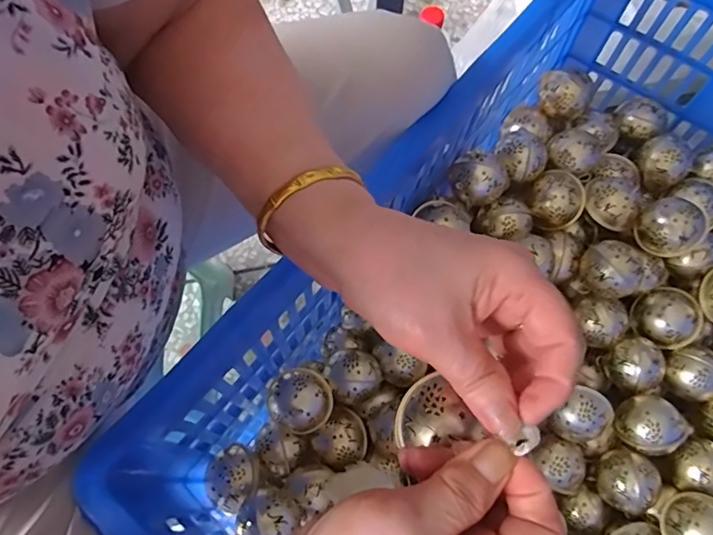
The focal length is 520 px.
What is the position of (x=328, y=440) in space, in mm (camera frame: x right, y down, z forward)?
(-27, 164, 494)

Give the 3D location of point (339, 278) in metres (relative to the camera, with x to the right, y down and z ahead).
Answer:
(-0.008, 0.005, 0.239)

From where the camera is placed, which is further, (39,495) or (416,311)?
(39,495)

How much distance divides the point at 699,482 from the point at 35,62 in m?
0.590

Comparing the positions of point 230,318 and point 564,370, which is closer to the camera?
point 564,370

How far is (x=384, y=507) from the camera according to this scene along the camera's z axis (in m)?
0.196

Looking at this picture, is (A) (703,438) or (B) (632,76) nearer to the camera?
(A) (703,438)

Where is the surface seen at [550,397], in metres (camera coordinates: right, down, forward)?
(0.078, 0.053, 0.214)

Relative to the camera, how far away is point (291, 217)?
24.0cm

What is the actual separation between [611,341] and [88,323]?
47.3 cm

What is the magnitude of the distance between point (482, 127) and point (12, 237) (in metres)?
0.471

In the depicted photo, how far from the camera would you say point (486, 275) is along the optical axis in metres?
0.216

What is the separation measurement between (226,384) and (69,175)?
23.6 cm

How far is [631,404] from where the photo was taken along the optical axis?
0.512 metres

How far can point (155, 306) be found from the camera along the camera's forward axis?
29.3cm

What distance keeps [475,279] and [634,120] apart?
483 millimetres

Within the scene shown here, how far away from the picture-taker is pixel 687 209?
0.502 m

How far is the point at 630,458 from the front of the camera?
0.491 metres

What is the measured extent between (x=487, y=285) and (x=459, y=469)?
74 mm

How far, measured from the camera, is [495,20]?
1.033 metres

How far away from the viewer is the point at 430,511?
19.4cm

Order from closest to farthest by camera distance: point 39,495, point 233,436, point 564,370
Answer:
point 564,370
point 39,495
point 233,436

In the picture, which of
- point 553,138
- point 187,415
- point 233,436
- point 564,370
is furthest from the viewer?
point 553,138
